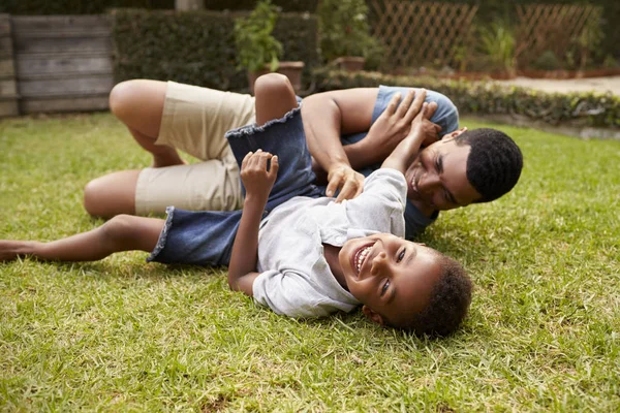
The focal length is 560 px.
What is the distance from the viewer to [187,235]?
236 cm

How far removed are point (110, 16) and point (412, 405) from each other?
7584mm

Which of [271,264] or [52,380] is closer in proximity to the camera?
[52,380]

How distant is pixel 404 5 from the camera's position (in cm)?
1042

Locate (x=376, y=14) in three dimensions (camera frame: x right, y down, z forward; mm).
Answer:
(1262, -3630, 10594)

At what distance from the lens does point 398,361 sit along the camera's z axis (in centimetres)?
169

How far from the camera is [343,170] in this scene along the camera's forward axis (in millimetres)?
2428

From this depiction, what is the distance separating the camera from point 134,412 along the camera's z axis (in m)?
1.42

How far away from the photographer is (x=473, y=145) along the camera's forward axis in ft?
7.97

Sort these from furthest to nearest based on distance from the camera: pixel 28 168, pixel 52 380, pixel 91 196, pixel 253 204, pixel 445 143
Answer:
pixel 28 168 > pixel 91 196 > pixel 445 143 > pixel 253 204 > pixel 52 380

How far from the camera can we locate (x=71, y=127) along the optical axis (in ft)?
22.6

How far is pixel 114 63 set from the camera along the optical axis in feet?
25.2

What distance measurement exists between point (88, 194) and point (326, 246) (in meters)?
1.65

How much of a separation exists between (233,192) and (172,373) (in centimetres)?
145

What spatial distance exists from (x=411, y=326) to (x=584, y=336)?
55 centimetres

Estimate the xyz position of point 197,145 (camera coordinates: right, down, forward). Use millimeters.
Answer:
(-612, -336, 3053)

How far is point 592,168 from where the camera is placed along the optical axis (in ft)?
14.1

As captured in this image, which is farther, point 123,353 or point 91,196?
point 91,196

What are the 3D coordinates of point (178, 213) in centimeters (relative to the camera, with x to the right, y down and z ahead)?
(-56, 3, 236)

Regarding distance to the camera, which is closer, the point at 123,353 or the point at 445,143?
the point at 123,353

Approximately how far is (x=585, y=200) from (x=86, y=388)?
2.94 meters

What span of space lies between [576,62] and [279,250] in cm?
1202

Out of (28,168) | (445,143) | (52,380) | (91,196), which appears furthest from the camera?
(28,168)
